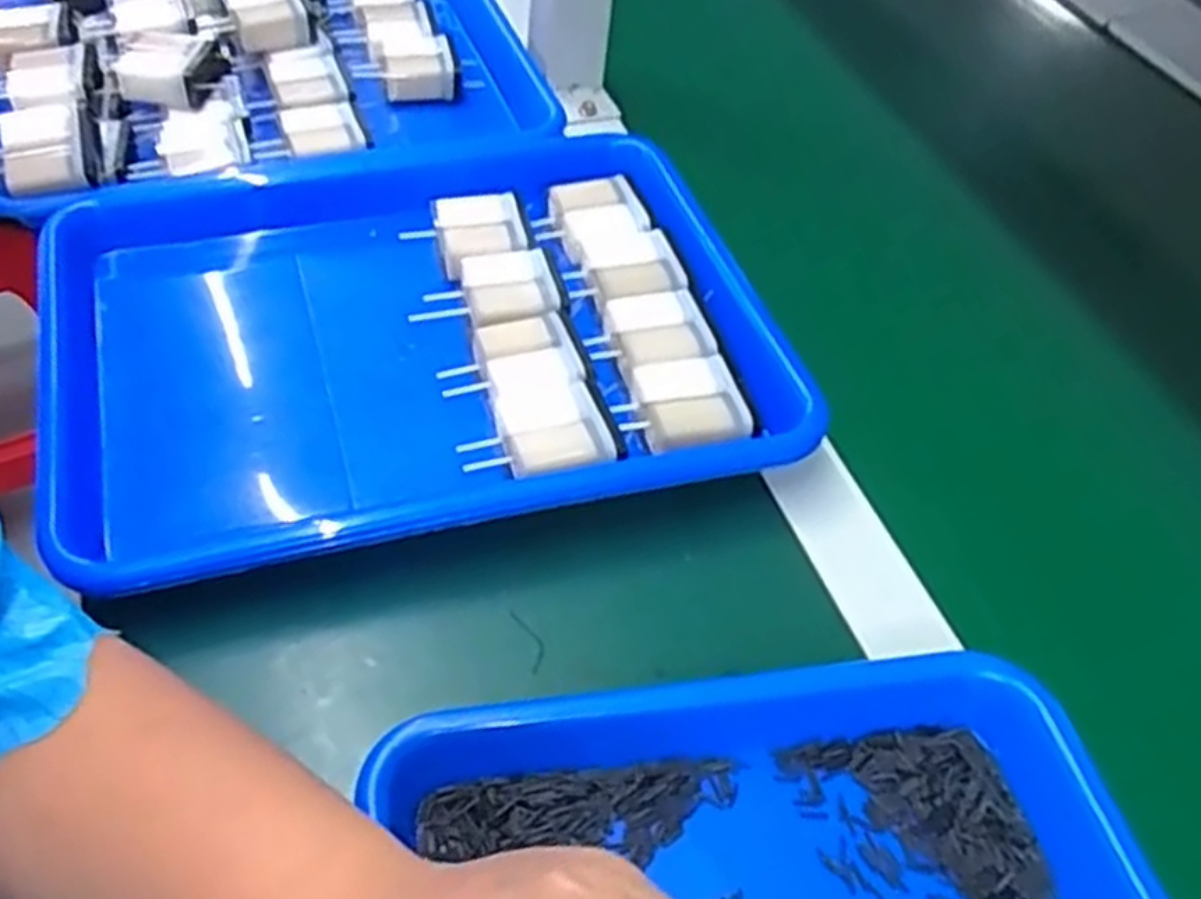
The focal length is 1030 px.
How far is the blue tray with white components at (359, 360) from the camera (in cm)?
50.4
